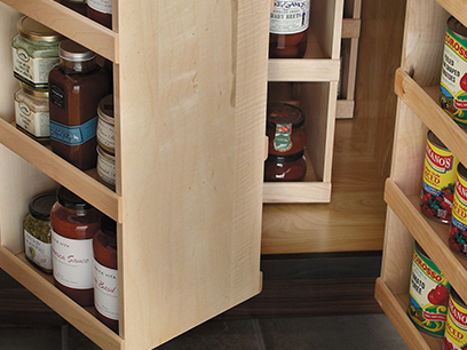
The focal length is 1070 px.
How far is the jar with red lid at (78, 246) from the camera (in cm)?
169.1
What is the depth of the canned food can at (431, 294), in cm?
167.8
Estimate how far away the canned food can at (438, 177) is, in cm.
160.7
